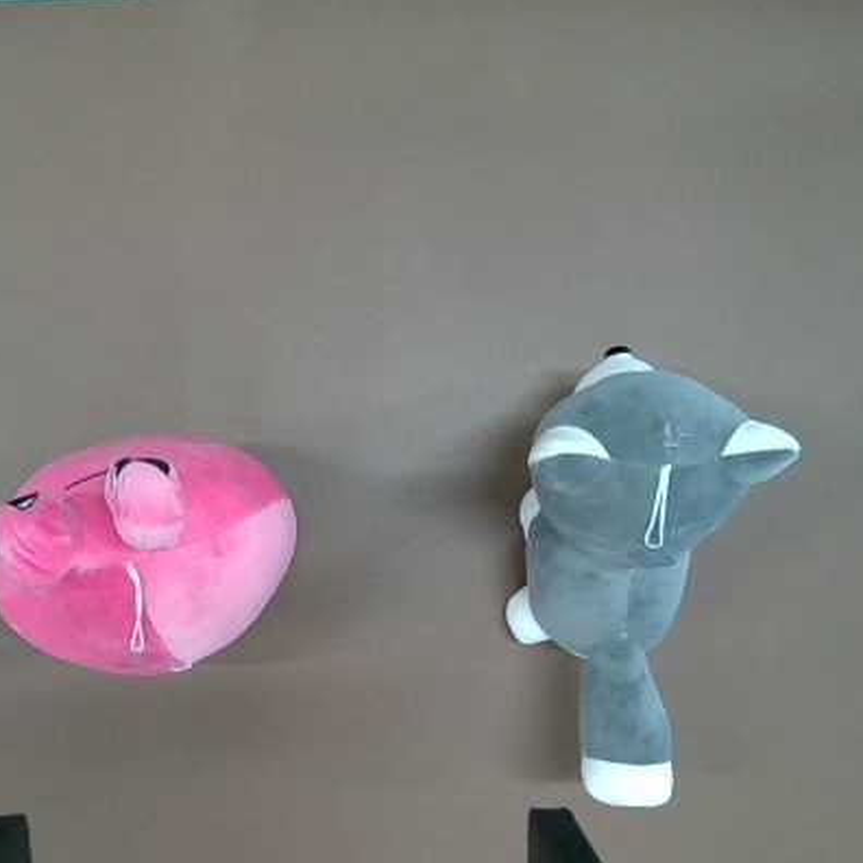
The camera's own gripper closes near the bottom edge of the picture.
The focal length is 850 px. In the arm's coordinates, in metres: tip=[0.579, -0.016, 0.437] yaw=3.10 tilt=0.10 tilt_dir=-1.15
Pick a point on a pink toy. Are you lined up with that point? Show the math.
Pink toy: pixel (144, 548)
Where the gripper would land: (344, 587)
Error right in the picture ≈ -0.096 m
Error up in the picture ≈ 0.040 m
Picture right, in the arm's axes = (cos(yaw), sin(yaw)) = (cos(3.10), sin(3.10)) = (-0.999, 0.042)
Picture up, in the arm's axes = (-sin(yaw), cos(yaw)) = (-0.042, -0.999)
Move = error right · picture right + error up · picture up = -0.096 · (-0.999, 0.042) + 0.040 · (-0.042, -0.999) = (0.094, -0.044) m
New position = tip + move = (0.579, -0.016) + (0.094, -0.044) = (0.673, -0.060) m
Length of the move = √(0.094² + (-0.044)²) = 0.104 m
Lined up (within 0.02 m)? 0.104 ≥ 0.02, so no
